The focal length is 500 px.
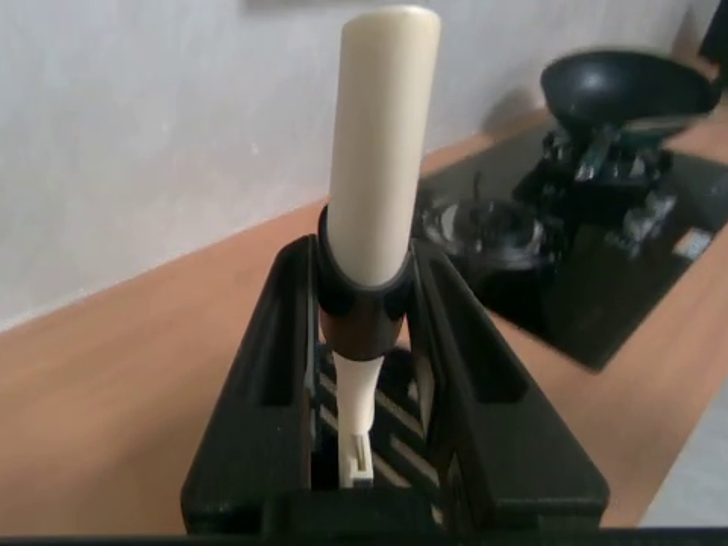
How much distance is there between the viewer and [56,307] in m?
0.546

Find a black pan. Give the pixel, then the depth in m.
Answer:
(630, 84), 1.001 m

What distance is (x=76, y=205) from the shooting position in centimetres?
53.2

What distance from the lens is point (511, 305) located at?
62.3 cm

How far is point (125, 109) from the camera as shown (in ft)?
1.722

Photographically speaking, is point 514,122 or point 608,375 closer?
point 608,375

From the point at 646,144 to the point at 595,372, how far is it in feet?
1.622

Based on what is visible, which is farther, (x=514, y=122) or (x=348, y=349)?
(x=514, y=122)

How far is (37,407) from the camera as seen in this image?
434 millimetres

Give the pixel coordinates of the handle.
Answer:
(376, 167)

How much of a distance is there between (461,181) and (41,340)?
676 mm

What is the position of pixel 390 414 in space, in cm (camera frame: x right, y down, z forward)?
(1.2, 6.8, 23.8)

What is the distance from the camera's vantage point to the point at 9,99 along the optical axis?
44.0cm

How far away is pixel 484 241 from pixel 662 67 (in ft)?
1.936

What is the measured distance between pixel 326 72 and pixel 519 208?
35.3 centimetres

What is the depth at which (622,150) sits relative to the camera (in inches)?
33.89

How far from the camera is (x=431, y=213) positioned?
2.488ft

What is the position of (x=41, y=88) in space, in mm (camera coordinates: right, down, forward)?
(-316, -181, 456)

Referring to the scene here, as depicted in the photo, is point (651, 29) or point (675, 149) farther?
point (651, 29)
